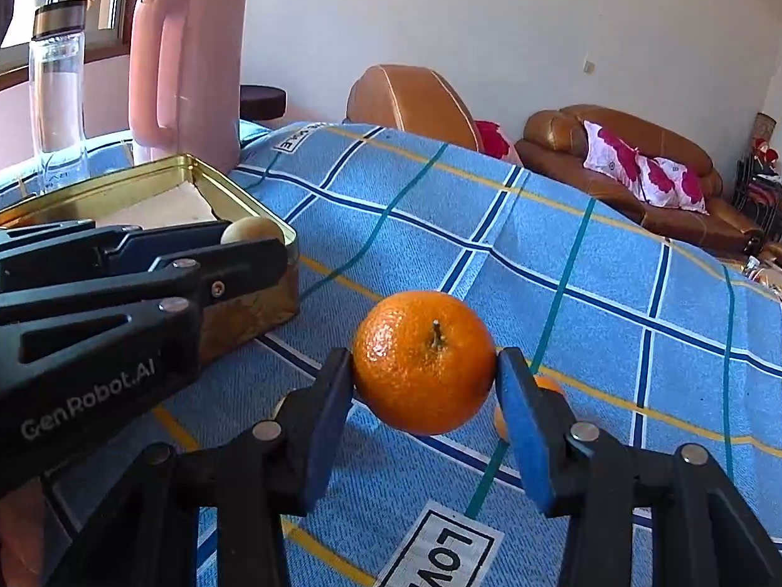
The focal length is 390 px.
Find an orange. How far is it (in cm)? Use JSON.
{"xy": [422, 350], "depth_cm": 10.6}
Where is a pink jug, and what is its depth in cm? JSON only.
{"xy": [189, 21], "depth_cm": 26.3}
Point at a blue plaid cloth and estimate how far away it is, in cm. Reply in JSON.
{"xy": [663, 347], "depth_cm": 24.0}
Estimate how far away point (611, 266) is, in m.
0.28
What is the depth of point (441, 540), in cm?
12.7
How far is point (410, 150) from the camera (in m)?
0.38
